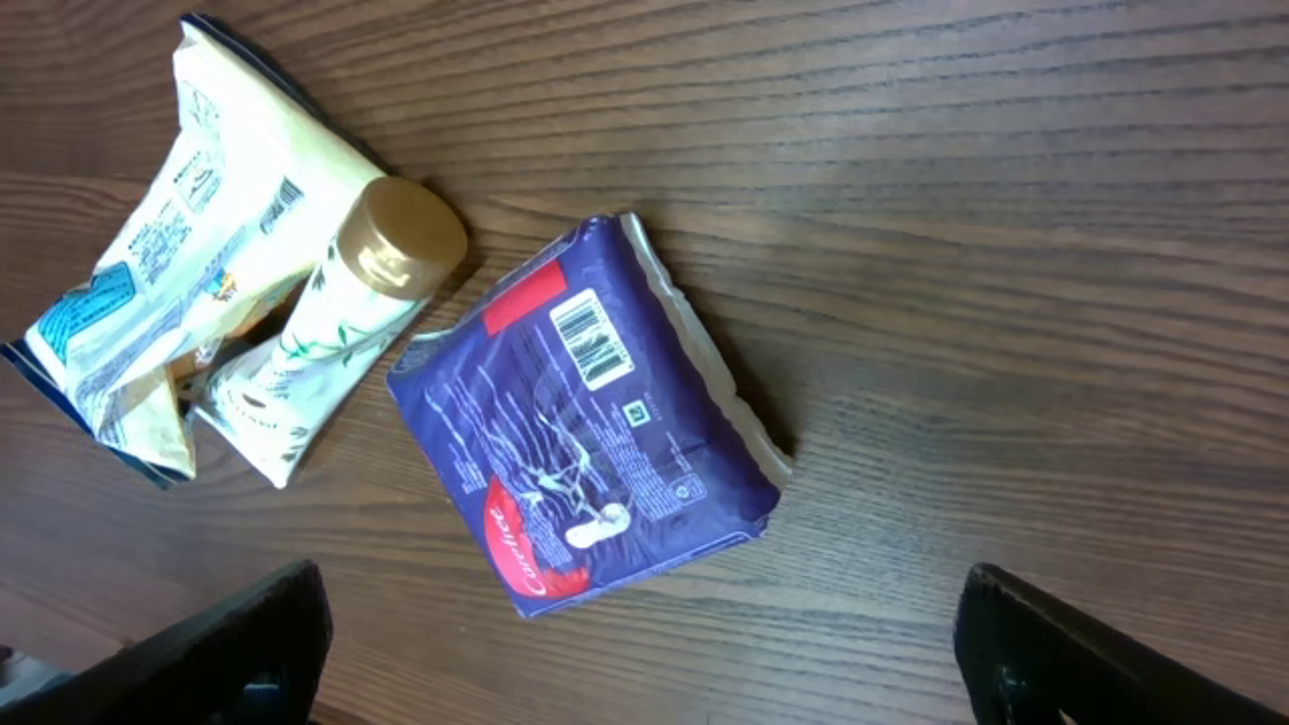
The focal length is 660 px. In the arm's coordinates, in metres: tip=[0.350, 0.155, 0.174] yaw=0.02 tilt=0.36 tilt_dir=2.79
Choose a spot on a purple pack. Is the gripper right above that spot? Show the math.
Purple pack: at (611, 464)
Where the gripper would land: (792, 320)
Error right in the picture ≈ -0.055 m
Error up in the picture ≈ -0.045 m
Picture right, in the arm's axes = (cos(yaw), sin(yaw)) = (cos(0.02), sin(0.02)) = (1.000, 0.020)
Picture up, in the arm's axes = (-sin(yaw), cos(yaw)) = (-0.020, 1.000)
Move = error right × picture right + error up × picture up = -0.055 × (1.000, 0.020) + (-0.045) × (-0.020, 1.000) = (-0.054, -0.046) m
New position = tip + move = (0.350, 0.155) + (-0.054, -0.046) = (0.296, 0.109) m
Distance to move = √((-0.054)² + (-0.046)²) = 0.071 m
Lined up (within 0.02 m)? 0.071 ≥ 0.02, so no
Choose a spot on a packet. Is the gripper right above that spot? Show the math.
Packet: at (262, 180)
Where the gripper would land: (792, 320)
Error right in the picture ≈ -0.235 m
Error up in the picture ≈ 0.052 m
Picture right, in the arm's axes = (cos(yaw), sin(yaw)) = (cos(0.02), sin(0.02)) = (1.000, 0.020)
Picture up, in the arm's axes = (-sin(yaw), cos(yaw)) = (-0.020, 1.000)
Move = error right × picture right + error up × picture up = -0.235 × (1.000, 0.020) + 0.052 × (-0.020, 1.000) = (-0.236, 0.047) m
New position = tip + move = (0.350, 0.155) + (-0.236, 0.047) = (0.114, 0.202) m
Distance to move = √((-0.236)² + 0.047²) = 0.241 m
Lined up (within 0.02 m)? 0.241 ≥ 0.02, so no
